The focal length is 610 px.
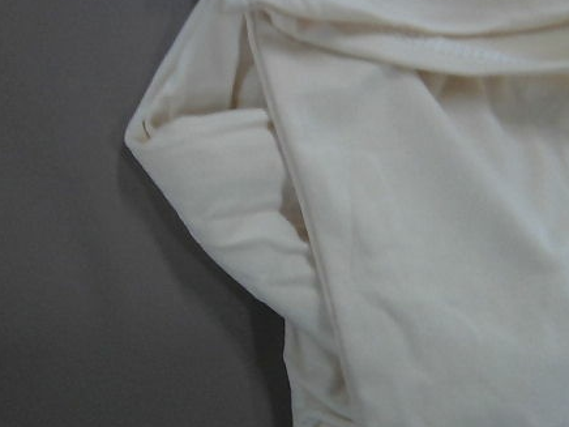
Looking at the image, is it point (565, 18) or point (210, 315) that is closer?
point (210, 315)

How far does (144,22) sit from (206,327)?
9.1 cm

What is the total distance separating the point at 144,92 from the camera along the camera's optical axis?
17.5cm

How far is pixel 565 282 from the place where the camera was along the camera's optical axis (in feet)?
0.64

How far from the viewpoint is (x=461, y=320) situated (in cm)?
18.2

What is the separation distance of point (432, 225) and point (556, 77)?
0.07m

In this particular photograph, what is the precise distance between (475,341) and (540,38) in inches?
4.17

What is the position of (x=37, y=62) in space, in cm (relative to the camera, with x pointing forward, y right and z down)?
(16.9, -6.9, -4.2)

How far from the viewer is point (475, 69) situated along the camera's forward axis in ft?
0.64

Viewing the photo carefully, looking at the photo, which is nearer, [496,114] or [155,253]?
[155,253]

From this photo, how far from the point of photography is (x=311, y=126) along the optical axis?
0.18 meters

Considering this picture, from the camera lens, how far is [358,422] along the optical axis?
176 mm

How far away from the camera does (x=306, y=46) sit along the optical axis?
18.1cm

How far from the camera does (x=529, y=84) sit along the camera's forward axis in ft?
0.68

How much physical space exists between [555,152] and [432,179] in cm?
5.3

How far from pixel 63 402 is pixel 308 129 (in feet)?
0.34

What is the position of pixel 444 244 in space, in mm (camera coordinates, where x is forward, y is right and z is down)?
(188, 49, 10)

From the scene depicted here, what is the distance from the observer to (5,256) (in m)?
0.17

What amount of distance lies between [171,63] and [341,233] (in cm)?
7.0

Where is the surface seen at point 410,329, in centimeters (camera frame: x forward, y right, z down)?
(17.8, 3.7, 3.4)
